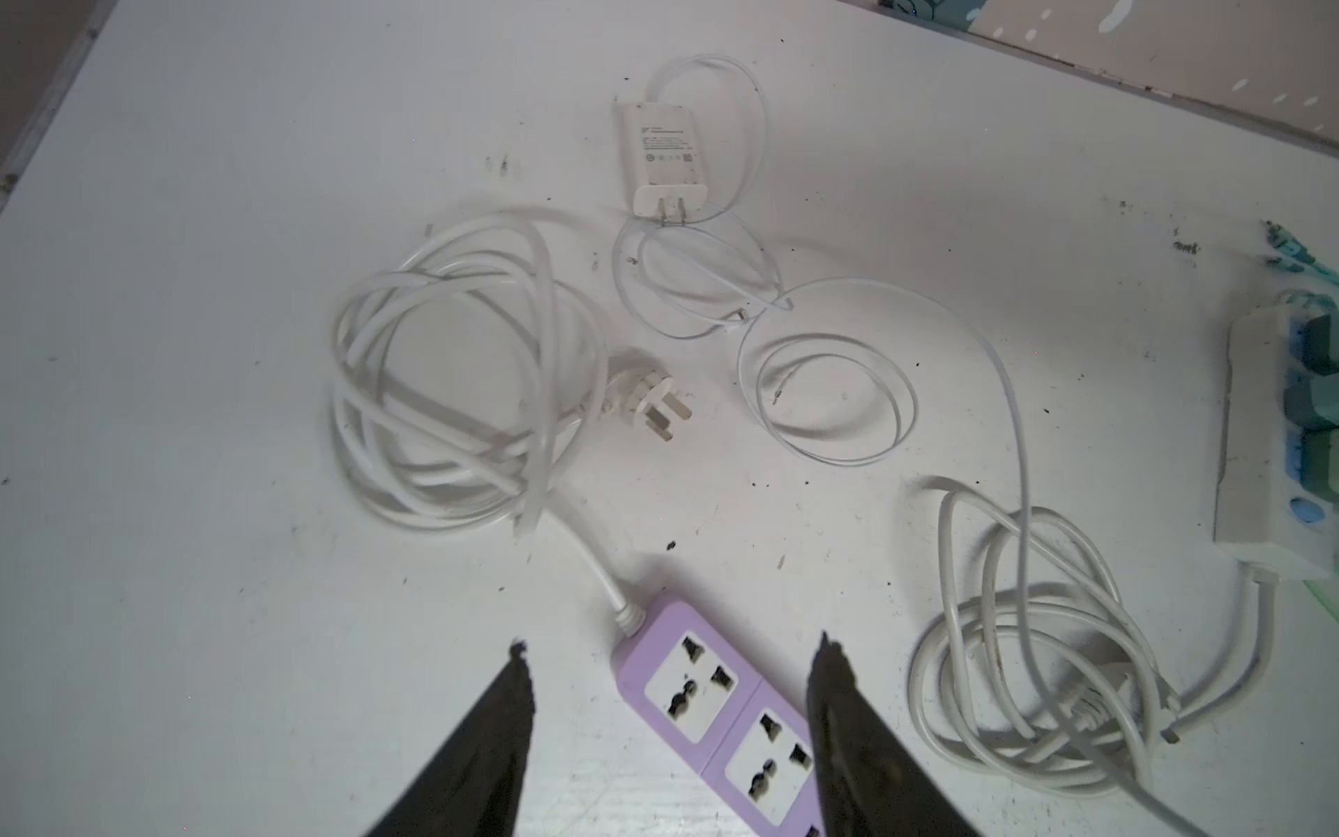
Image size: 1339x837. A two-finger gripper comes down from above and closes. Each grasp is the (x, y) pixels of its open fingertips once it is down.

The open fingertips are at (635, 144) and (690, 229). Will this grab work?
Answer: No

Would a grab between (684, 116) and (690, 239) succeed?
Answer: Yes

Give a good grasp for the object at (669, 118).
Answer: [[612, 174], [708, 174]]

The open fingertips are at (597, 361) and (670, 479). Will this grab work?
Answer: No

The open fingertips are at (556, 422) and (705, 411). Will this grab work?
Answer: Yes

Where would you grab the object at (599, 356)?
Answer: [[615, 440], [656, 361]]

